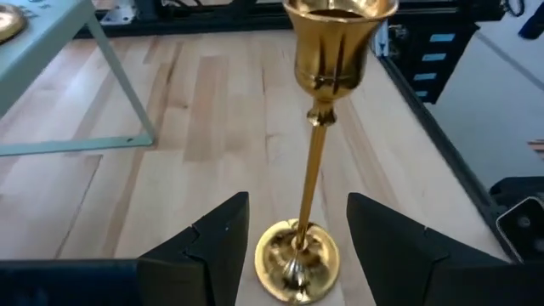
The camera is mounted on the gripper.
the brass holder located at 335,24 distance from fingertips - 65 mm
